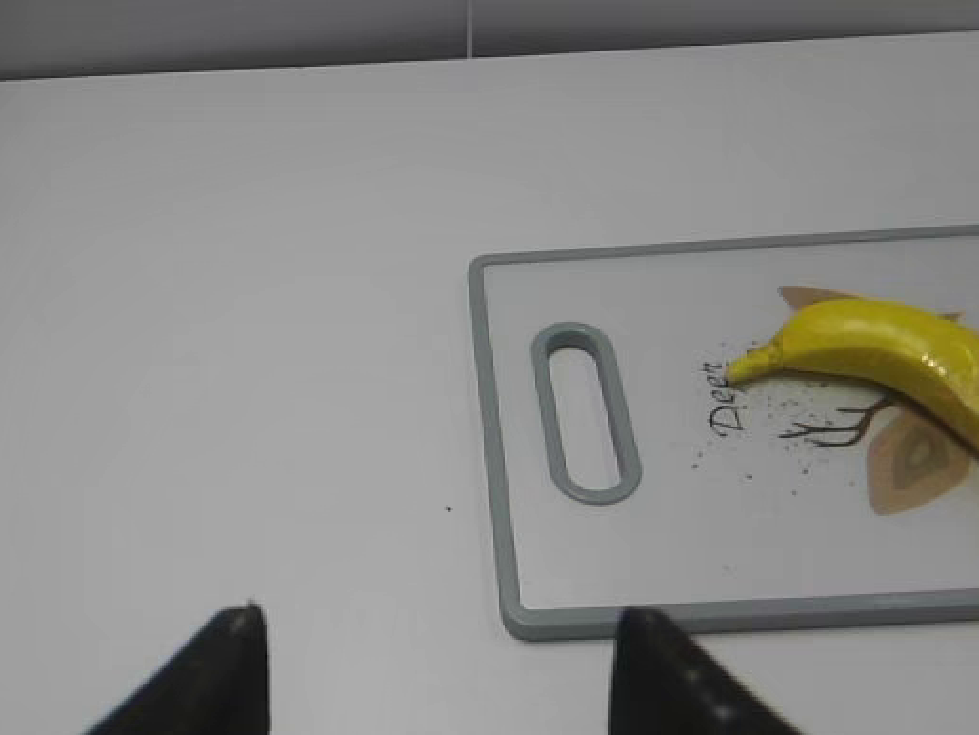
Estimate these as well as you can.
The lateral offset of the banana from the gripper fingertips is 201 millimeters to the right.
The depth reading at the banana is 408 millimeters.
